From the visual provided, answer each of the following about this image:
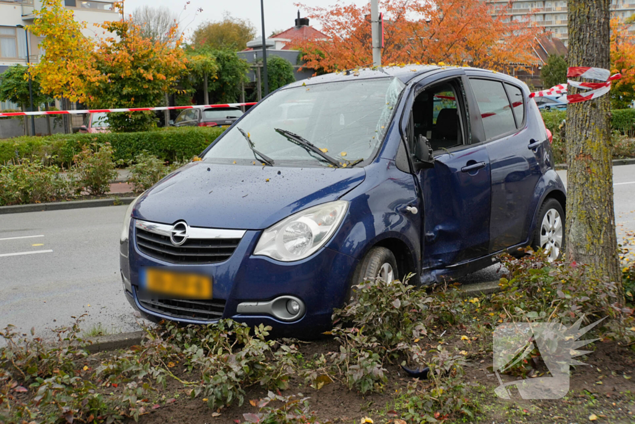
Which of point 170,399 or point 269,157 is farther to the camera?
point 269,157

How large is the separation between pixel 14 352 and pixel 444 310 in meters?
2.36

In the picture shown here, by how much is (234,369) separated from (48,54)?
2071 centimetres

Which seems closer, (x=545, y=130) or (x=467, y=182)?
(x=467, y=182)

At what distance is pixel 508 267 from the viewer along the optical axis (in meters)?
4.12

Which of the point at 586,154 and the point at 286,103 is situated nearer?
the point at 586,154

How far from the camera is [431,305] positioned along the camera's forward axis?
151 inches

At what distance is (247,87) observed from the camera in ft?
161

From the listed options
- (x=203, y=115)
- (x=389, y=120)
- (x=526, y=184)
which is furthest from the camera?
(x=203, y=115)

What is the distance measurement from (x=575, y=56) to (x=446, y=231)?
1.41 m

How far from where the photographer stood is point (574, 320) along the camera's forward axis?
3369 mm

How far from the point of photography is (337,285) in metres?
3.72

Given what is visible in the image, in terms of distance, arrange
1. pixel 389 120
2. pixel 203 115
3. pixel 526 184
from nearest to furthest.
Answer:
1. pixel 389 120
2. pixel 526 184
3. pixel 203 115

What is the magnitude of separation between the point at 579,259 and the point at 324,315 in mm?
1644

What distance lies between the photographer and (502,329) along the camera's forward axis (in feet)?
11.4

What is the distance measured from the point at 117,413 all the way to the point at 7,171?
10650mm

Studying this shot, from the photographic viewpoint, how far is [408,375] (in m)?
3.31

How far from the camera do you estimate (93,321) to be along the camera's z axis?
200 inches

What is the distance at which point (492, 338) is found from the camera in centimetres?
352

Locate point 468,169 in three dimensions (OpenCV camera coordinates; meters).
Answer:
(1.10, -0.31, 4.82)

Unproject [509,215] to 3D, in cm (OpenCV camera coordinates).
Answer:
(153, 2, 527)

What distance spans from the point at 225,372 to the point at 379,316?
886 millimetres

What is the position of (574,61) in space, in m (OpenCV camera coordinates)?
(1.57, -0.92, 4.04)
